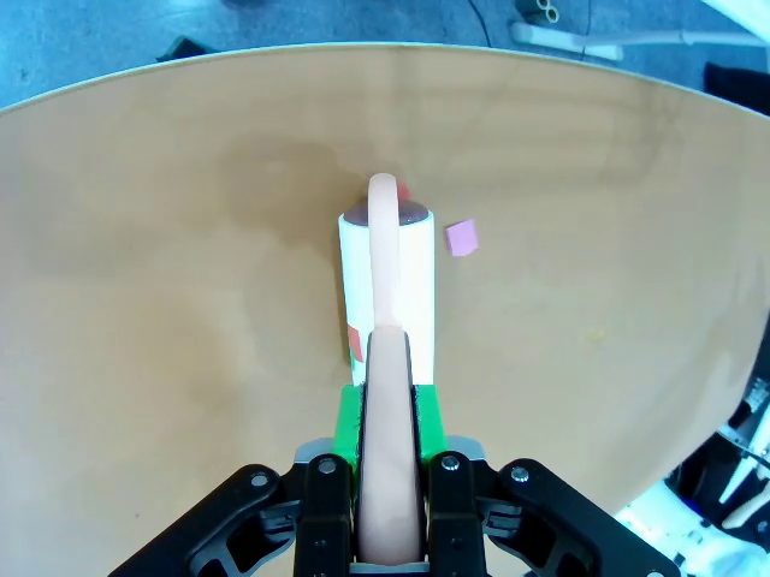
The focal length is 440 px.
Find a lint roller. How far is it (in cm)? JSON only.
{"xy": [415, 283], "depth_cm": 19.1}
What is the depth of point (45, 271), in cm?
16.9
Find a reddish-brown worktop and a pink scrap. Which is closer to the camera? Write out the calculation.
Reddish-brown worktop: at (182, 302), depth ≈ 20.5 cm
Pink scrap: at (463, 236), depth ≈ 25.8 cm
Depths: 20.5 < 25.8
Closer: reddish-brown worktop
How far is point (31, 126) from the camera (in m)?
0.144
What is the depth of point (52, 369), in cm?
18.4
